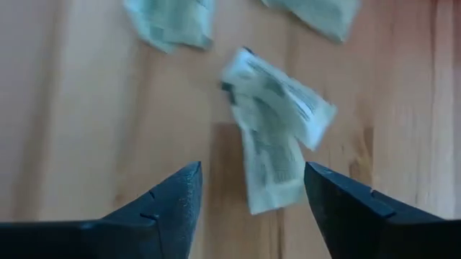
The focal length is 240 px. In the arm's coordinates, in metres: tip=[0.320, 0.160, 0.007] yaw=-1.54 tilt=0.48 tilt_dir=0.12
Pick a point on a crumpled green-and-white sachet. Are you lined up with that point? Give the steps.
Crumpled green-and-white sachet: pixel (277, 137)
Where the gripper would land: (255, 169)
Error right in the image ≈ 0.010 m
Error up in the image ≈ 0.016 m
Image right, in the arm's axes = (cos(yaw), sin(yaw)) = (cos(-1.54), sin(-1.54)) = (0.031, -1.000)
Image up, in the arm's axes = (-sin(yaw), cos(yaw)) = (1.000, 0.031)
Move = error right × image right + error up × image up = 0.010 × (0.031, -1.000) + 0.016 × (1.000, 0.031) = (0.016, -0.010) m
Goal = tip + move = (0.320, 0.160) + (0.016, -0.010) = (0.336, 0.150) m
Distance to move = √(0.016² + (-0.010)²) = 0.019 m
Lined up (within 0.02 m)? 0.019 < 0.02, so yes
